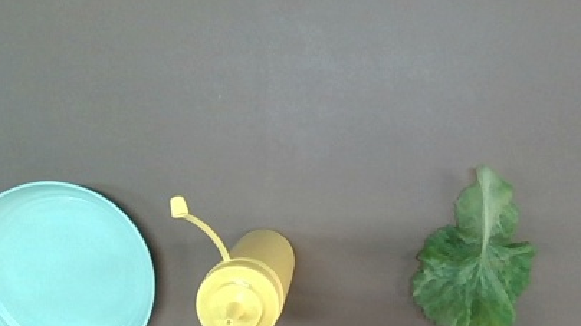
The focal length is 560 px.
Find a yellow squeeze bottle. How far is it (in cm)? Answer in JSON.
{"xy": [243, 293], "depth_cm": 39.7}
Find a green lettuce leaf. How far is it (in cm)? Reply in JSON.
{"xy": [469, 280], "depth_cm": 55.5}
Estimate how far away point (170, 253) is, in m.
0.57
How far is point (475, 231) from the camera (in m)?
0.55
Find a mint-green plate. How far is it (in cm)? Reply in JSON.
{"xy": [53, 262], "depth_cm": 56.2}
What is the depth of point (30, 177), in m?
0.56
